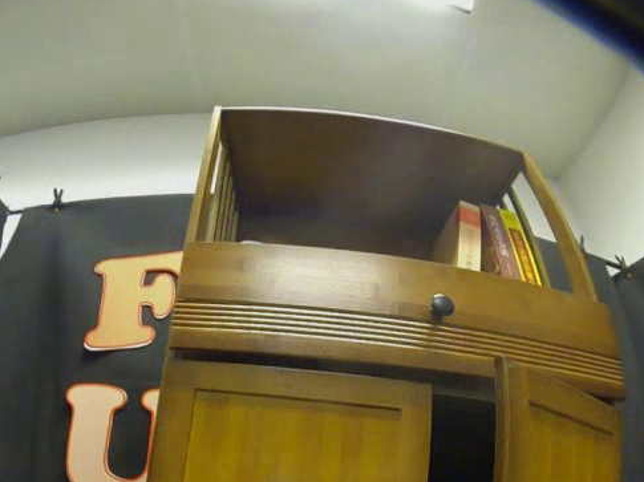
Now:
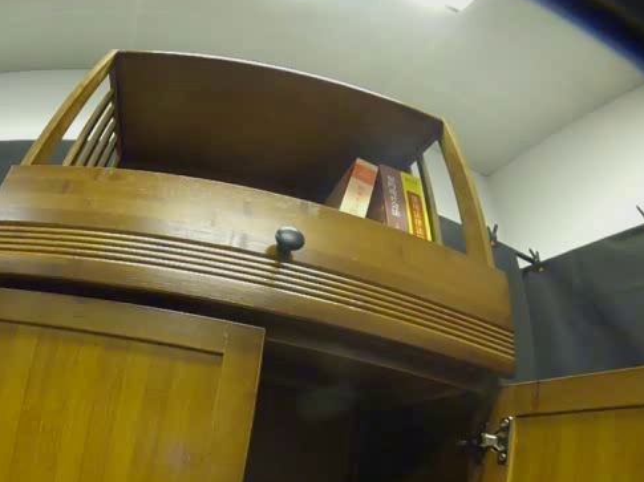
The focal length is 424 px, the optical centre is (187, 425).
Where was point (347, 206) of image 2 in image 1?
[464, 253]
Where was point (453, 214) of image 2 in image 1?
[549, 238]
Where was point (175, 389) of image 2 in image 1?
[367, 442]
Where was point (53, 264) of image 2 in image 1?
[254, 340]
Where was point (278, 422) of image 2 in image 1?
hidden
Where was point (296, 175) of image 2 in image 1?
[407, 220]
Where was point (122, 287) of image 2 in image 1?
[314, 357]
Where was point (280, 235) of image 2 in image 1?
[434, 302]
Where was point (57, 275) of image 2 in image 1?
[256, 348]
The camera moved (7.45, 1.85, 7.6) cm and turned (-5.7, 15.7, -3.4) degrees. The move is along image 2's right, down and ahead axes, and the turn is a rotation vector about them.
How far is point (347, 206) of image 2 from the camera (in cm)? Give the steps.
In image 1: (464, 253)
Lens distortion: too large to triangulate
Depth ≈ 52.8 cm
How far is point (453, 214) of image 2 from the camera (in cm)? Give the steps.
In image 1: (549, 238)
Lens distortion: too large to triangulate
Depth ≈ 96.1 cm
